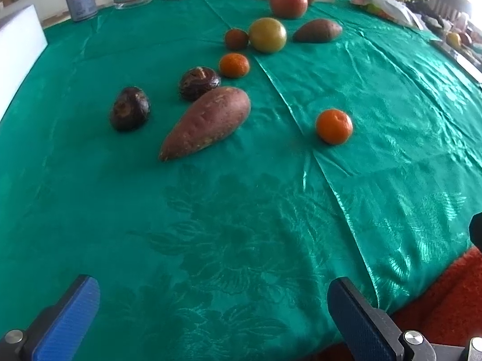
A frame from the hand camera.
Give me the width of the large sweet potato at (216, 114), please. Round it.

Around 3 cm across.

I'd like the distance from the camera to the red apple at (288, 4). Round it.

Close to 37 cm.

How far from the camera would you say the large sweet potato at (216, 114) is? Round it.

The camera is 20 cm from the large sweet potato at (216, 114).

